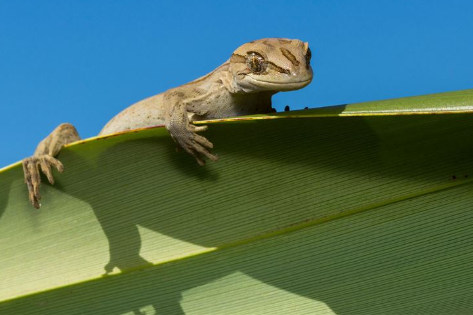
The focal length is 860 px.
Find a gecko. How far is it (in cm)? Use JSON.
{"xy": [194, 103], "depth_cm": 17.6}
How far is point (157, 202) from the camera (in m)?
0.134
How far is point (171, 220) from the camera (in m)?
0.135
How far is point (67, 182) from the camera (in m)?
0.139
